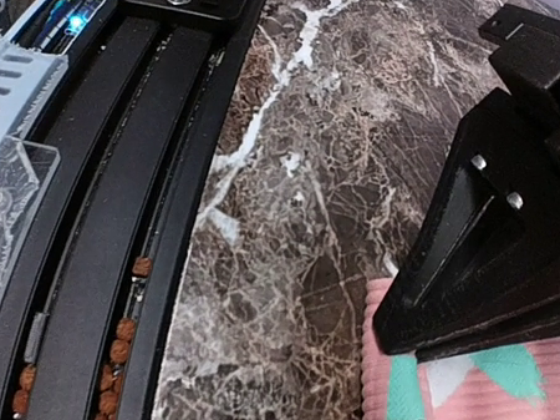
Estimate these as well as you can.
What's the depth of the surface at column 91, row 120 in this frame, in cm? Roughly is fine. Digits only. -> 17
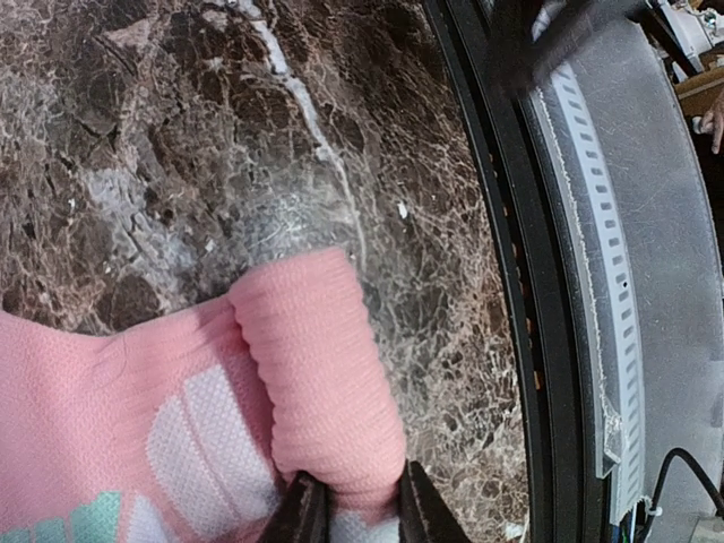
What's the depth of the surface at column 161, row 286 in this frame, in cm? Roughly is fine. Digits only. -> 9
